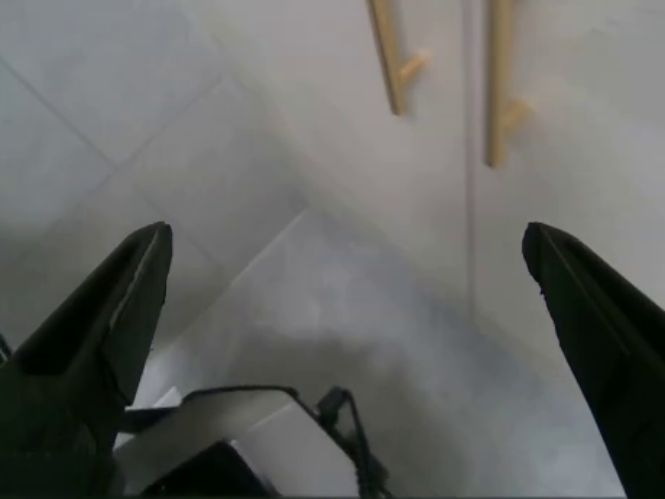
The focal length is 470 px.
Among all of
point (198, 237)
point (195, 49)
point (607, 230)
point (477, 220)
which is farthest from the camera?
point (198, 237)

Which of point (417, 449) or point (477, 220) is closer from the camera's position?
point (477, 220)

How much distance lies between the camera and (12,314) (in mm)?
685

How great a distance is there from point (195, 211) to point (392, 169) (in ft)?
1.375

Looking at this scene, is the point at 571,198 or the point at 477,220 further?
the point at 477,220

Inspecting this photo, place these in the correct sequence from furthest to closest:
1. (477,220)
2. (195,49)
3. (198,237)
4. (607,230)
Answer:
1. (198,237)
2. (195,49)
3. (477,220)
4. (607,230)

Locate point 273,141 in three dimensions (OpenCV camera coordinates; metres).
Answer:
(-0.096, -0.176, 0.759)

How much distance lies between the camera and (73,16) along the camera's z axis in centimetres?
50.6

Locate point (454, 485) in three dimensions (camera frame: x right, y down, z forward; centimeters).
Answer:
(18.4, 35.7, 71.7)

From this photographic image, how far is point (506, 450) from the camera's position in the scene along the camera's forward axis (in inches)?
28.23

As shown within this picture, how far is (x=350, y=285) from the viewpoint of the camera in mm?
904

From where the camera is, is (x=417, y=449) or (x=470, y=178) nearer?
(x=470, y=178)

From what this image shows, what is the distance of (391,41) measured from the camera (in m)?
0.295

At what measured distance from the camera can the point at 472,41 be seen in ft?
0.937

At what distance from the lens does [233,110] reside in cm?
72.9

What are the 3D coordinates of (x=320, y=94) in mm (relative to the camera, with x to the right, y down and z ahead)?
(-14, -164, 495)

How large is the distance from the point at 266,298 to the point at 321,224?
0.189 meters

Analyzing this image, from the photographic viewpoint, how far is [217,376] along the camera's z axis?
899 millimetres

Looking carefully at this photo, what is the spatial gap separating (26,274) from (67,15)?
1.202ft

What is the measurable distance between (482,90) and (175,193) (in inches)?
21.86

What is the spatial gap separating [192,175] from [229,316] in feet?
1.058

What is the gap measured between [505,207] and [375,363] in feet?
1.608

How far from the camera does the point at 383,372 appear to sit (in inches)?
32.18
